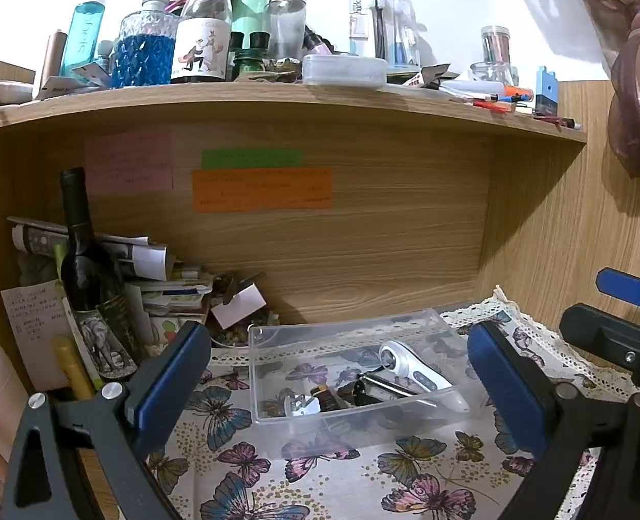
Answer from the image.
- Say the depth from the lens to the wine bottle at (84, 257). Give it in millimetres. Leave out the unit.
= 247
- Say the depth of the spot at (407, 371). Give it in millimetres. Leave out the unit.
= 385
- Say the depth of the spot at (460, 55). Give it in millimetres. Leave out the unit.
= 452
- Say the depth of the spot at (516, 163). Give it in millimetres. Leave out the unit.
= 454
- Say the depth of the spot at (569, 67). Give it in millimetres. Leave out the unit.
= 326
